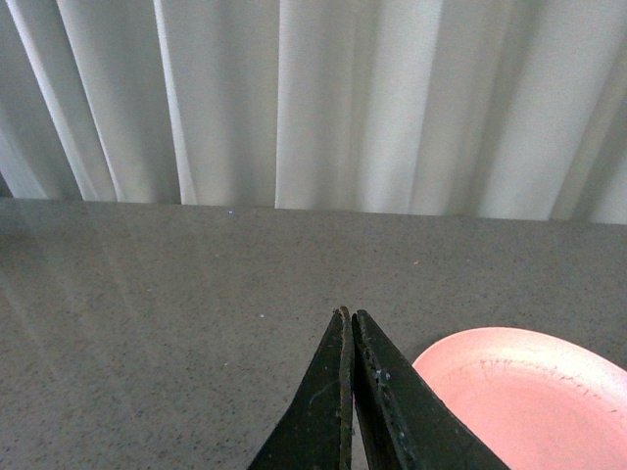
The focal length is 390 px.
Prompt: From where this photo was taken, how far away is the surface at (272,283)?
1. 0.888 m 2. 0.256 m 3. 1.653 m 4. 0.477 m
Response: 4.

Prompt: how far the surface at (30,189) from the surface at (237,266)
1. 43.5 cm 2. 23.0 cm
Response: 1.

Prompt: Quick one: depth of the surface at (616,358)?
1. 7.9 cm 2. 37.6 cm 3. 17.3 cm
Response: 2.

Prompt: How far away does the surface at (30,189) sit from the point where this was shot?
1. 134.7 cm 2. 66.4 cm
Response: 2.

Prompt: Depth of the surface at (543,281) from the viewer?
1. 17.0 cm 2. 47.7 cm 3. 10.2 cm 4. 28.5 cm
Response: 2.

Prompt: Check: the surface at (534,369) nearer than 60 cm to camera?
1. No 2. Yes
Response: 2.

